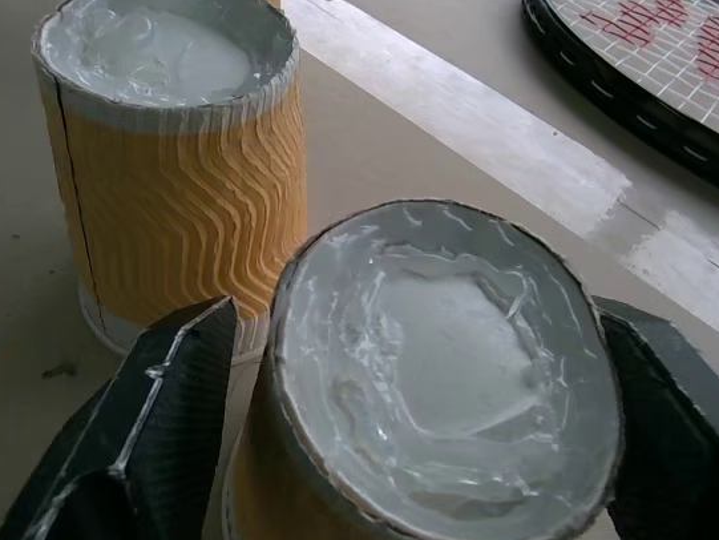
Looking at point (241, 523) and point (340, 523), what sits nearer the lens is point (340, 523).
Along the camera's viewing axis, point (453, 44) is 26.9 cm out.
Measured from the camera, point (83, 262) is 12.0 cm away.
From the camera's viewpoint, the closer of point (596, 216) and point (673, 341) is point (673, 341).
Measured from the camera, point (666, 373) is 6.9 cm away.
